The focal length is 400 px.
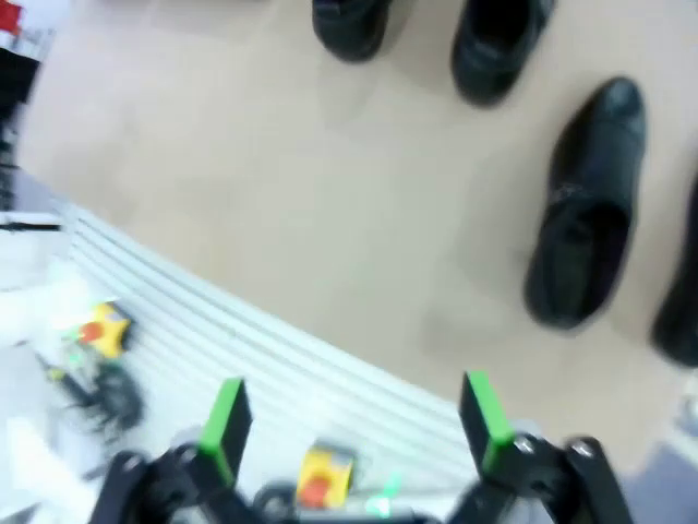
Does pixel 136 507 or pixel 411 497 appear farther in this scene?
pixel 411 497

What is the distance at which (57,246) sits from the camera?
0.742 m

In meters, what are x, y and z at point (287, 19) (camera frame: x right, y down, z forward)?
(-0.076, -0.307, 0.417)

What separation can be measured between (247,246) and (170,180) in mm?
148

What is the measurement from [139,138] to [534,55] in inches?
20.40

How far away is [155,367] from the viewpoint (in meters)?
0.678

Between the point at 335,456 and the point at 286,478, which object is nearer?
the point at 335,456

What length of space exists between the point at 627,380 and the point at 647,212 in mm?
183

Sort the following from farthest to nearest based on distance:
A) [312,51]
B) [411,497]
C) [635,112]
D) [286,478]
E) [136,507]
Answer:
[286,478], [411,497], [312,51], [635,112], [136,507]

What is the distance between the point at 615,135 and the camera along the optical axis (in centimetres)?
29.6

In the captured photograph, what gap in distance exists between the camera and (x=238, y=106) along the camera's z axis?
44.2 centimetres

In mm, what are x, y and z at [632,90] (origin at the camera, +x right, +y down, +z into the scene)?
(287, -182, 299)

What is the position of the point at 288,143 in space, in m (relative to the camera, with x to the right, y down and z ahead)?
(-0.068, -0.141, 0.428)

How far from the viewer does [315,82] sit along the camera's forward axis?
41.4 centimetres

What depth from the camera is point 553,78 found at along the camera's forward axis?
1.136 feet

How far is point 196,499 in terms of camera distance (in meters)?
0.085

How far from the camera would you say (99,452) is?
29.41 inches

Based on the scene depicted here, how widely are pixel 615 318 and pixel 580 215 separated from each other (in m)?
0.154

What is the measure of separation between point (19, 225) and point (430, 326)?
1076mm

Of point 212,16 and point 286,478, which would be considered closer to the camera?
point 212,16

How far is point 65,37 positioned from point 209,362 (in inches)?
27.70

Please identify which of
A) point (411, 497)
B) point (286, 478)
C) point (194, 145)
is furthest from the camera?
point (286, 478)

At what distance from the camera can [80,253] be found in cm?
71.9
